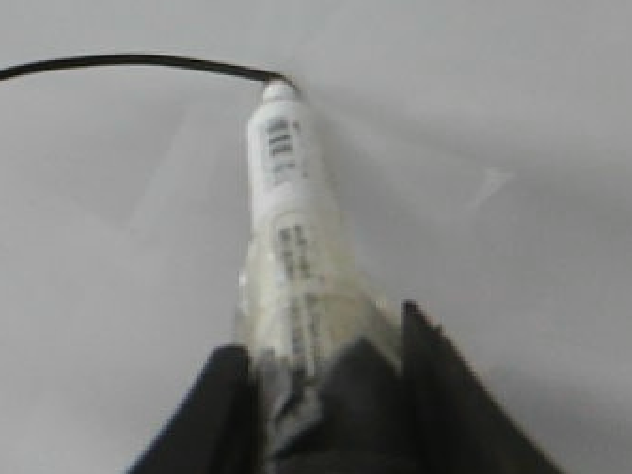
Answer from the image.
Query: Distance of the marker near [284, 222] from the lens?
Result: 0.139 metres
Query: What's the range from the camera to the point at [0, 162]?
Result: 0.243 metres
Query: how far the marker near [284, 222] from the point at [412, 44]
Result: 0.067 metres
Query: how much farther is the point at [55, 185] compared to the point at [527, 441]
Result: 0.155 metres
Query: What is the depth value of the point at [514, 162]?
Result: 0.195 metres
